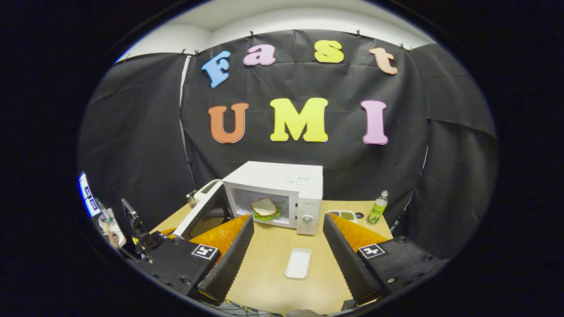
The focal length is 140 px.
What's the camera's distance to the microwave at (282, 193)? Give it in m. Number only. 0.499
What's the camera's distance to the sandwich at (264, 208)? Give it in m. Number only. 0.644
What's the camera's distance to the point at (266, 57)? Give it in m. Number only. 0.701
